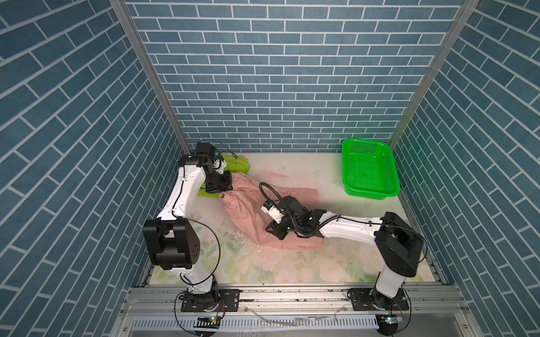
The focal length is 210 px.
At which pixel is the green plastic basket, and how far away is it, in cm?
(369, 167), 118.2 cm
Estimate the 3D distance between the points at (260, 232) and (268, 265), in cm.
13.4
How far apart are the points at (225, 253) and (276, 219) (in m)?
0.29
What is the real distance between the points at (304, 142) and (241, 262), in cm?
73.6
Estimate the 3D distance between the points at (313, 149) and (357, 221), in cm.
78.1
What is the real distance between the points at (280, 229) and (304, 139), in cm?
62.2
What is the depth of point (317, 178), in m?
1.14
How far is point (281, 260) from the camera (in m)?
0.85
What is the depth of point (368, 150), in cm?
121.8
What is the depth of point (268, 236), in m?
0.89
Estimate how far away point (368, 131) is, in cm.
116.5
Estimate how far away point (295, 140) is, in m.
1.22
